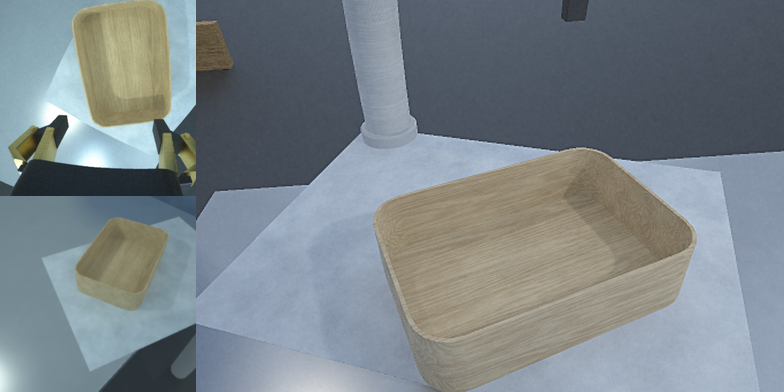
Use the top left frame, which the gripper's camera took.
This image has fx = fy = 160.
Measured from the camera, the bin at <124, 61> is 15.5 in away.
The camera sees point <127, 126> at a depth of 18.6 in.
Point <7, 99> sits 19.6 in from the camera.
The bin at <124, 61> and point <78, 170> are 14.3 in apart.
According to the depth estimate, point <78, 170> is 2.5 in from the camera.
